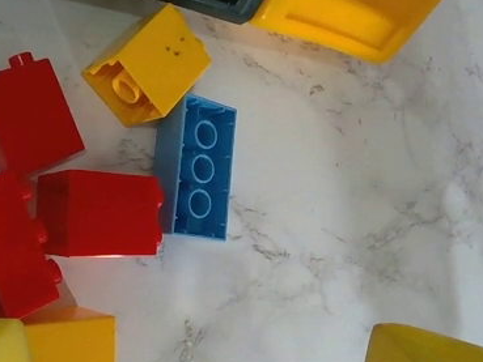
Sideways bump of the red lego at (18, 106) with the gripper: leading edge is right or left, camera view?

Left

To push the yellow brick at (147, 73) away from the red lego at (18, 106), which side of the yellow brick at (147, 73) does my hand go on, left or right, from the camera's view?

Left

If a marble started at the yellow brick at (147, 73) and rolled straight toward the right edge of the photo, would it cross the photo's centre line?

Yes

